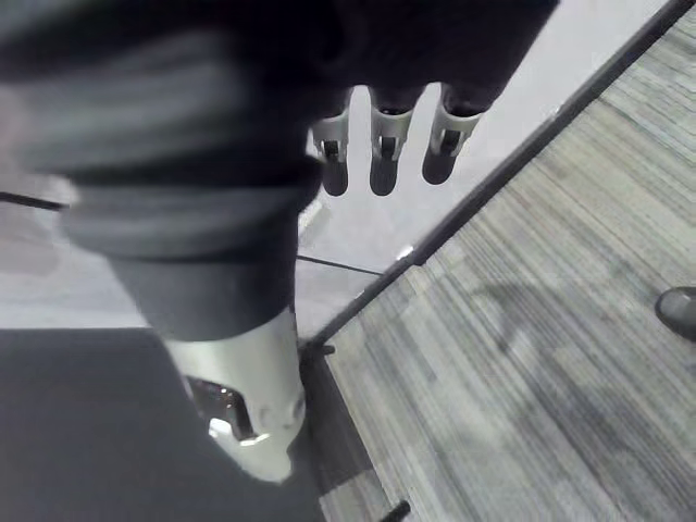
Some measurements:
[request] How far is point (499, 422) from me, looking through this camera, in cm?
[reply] About 59.1 centimetres
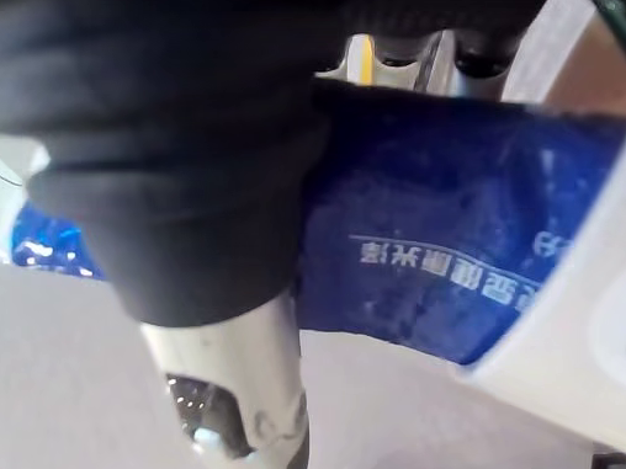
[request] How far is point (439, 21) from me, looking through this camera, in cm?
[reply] About 6.4 centimetres
